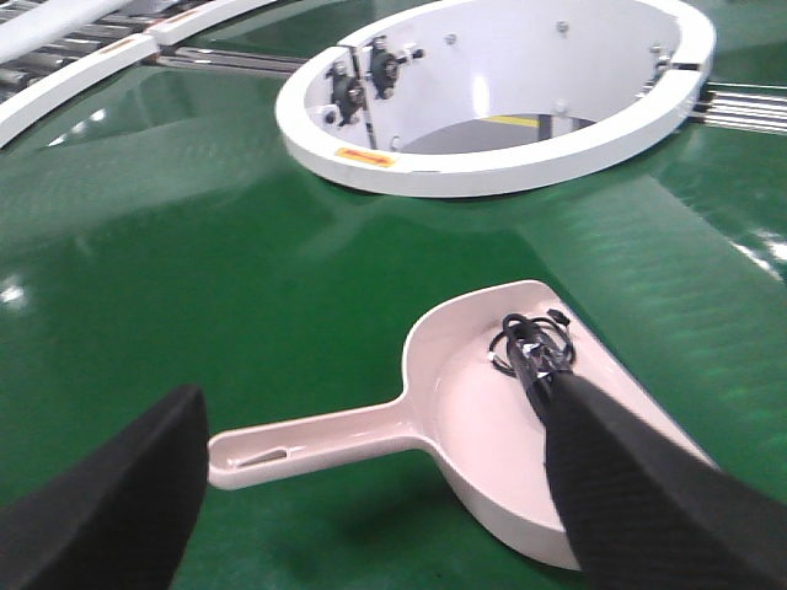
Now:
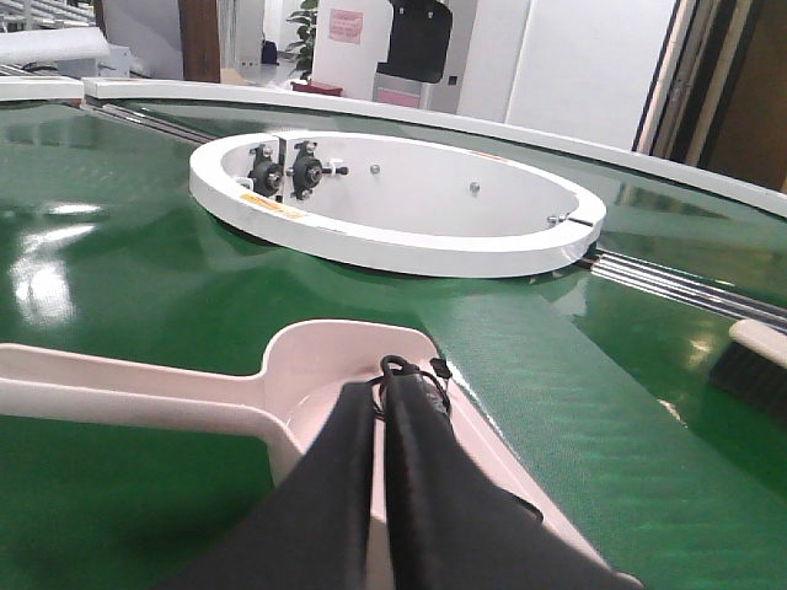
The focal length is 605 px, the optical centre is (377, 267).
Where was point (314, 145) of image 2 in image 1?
[383, 39]
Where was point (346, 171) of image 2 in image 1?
[422, 53]
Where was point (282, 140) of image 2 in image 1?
[352, 48]
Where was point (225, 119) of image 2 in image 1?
[290, 26]
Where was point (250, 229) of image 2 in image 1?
[351, 183]
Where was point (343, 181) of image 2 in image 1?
[422, 64]
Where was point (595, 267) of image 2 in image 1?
[709, 114]
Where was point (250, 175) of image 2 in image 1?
[332, 99]
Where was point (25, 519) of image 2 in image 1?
[269, 526]
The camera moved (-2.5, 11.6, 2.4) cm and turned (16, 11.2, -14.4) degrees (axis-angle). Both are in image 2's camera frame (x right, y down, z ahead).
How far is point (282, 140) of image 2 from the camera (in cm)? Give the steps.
In image 1: (352, 48)
Lens distortion: small
Corrected for the turn = (352, 48) rotated by (-16, -11.2, 14.4) degrees = (270, 208)
Shift in y = 208 − 140 = 68 px
Pixels from centre = 208 − 267 = -59 px
Depth = (focal length × move down − pixels from centre × move ahead) / shift = (605 × 11.6 − (-59) × 2.4) / 68 = (7018 − (-141.6)) / 68 = 7159.6 / 68 = 105.3 cm
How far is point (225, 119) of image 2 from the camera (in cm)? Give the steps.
In image 1: (290, 26)
Lens distortion: small
Corrected for the turn = (290, 26) rotated by (-16, -11.2, 14.4) degrees = (217, 172)
Shift in y = 172 − 119 = 53 px
Pixels from centre = 172 − 267 = -95 px
Depth = (focal length × move down − pixels from centre × move ahead) / shift = (605 × 11.6 − (-95) × 2.4) / 53 = (7018 − (-228)) / 53 = 7246 / 53 = 136.7 cm
